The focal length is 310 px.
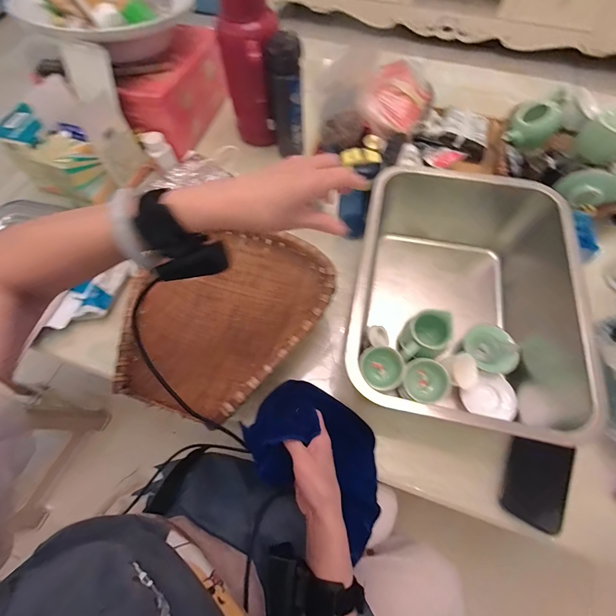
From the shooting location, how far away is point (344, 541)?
13.13 inches

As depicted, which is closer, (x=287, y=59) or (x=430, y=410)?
(x=430, y=410)

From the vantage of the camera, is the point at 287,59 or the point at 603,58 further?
the point at 603,58

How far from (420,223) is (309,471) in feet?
1.623

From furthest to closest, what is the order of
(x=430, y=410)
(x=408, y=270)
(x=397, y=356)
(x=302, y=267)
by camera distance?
(x=408, y=270) → (x=302, y=267) → (x=397, y=356) → (x=430, y=410)

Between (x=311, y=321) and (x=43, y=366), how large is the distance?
1046mm

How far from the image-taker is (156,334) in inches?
19.32

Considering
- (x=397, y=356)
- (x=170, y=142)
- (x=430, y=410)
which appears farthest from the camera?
(x=170, y=142)

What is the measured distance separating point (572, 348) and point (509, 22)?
2.165 m

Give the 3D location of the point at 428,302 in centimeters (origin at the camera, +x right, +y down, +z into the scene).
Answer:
(22.3, -1.1, 57.9)

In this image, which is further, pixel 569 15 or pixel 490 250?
pixel 569 15

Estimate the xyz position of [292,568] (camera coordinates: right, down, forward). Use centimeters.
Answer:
(-1.7, 28.0, 33.5)

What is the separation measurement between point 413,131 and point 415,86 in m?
0.096

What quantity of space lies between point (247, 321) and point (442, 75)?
6.251ft

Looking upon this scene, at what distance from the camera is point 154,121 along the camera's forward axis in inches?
26.06

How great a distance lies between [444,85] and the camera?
5.388 feet

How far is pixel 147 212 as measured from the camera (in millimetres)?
259

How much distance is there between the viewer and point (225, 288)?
0.543m

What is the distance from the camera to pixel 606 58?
169.2 centimetres

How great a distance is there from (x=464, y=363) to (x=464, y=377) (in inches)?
0.83

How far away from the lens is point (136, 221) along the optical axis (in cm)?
26.2

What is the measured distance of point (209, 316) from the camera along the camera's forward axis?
528 millimetres

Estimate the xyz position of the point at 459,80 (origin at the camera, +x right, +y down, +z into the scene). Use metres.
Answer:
(0.811, -1.218, 1.669)
